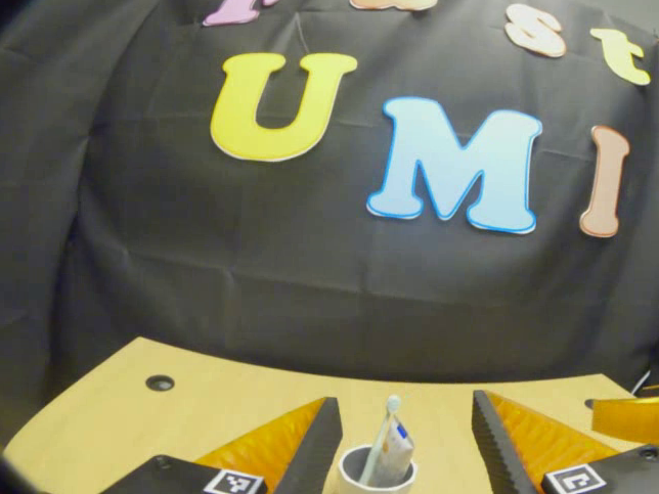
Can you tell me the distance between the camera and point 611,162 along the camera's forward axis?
680 millimetres

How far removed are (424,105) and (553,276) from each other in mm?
634

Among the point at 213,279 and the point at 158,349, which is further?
the point at 213,279

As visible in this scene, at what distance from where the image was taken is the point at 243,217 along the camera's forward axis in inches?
31.82

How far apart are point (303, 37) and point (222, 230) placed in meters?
0.654

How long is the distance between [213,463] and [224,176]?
31.89 inches

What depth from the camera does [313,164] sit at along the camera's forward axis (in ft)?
2.588

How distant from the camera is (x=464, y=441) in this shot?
441 mm

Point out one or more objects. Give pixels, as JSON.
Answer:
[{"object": "wooden desktop", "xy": [110, 431]}, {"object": "toothpaste tube", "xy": [398, 454]}, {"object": "white cup", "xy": [370, 492]}]

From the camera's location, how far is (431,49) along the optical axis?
2.445ft

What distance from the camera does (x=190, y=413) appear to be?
46.3 cm

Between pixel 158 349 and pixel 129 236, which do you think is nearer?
pixel 158 349

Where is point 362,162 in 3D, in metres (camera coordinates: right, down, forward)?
(0.075, -0.237, 0.778)

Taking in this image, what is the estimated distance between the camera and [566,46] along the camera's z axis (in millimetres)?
688

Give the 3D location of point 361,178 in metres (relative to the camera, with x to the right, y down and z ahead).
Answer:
(0.074, -0.190, 0.781)

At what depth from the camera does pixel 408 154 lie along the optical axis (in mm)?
764

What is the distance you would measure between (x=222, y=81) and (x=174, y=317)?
2.467 ft
